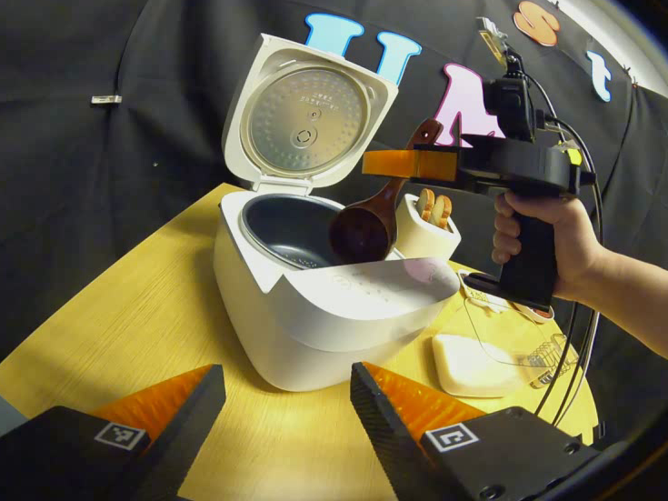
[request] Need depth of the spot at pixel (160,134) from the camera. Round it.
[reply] I'd say 66 centimeters.
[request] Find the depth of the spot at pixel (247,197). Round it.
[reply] 39 centimeters, roughly.
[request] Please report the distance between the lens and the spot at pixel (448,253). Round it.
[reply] 59 centimeters, roughly.
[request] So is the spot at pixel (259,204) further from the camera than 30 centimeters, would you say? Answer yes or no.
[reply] yes
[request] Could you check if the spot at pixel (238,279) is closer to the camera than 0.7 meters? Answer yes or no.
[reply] yes
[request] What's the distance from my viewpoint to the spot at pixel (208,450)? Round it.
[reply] 21 centimeters, roughly.
